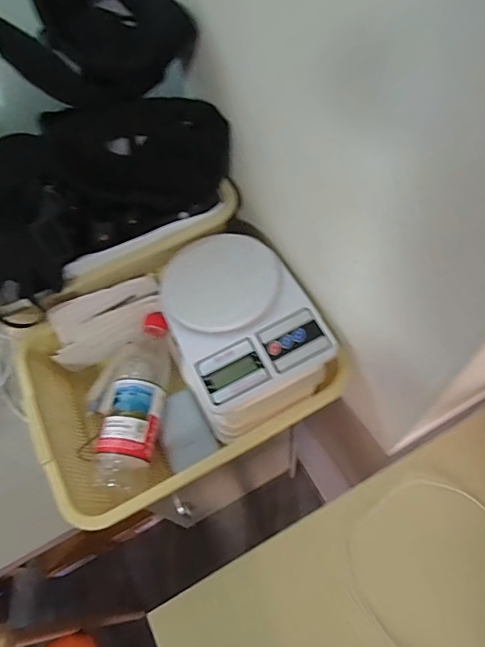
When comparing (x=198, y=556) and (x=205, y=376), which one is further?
(x=198, y=556)

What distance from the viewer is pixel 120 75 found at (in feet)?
1.668

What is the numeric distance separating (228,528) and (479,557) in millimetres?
842

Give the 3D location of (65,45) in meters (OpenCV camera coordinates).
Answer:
(-0.187, -0.294, 0.468)

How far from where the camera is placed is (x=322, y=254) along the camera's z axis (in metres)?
0.460

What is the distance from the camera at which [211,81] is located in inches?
20.47

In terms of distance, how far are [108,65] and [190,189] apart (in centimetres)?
16.2

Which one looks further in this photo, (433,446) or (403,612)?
(433,446)

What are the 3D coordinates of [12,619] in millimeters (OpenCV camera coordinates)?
(-588, 756, 1129)

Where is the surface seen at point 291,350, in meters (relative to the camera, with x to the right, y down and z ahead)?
(0.054, 0.030, 0.492)

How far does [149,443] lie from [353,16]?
435mm

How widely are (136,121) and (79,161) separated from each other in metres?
0.084

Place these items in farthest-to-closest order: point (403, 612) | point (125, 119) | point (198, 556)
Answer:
point (198, 556) → point (125, 119) → point (403, 612)

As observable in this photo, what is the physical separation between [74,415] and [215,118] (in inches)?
16.68

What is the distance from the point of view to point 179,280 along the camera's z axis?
53.9 centimetres

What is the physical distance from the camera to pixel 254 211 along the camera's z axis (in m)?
0.592

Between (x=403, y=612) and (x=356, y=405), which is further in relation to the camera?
(x=356, y=405)

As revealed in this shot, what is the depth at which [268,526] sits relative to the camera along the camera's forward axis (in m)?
1.200

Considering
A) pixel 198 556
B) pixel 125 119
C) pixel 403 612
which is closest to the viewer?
pixel 403 612

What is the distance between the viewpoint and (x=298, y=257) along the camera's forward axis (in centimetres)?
52.6

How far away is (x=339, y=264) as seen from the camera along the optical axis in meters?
0.431

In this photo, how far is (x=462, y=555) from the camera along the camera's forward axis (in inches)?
19.14

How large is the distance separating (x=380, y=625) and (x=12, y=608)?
1077mm
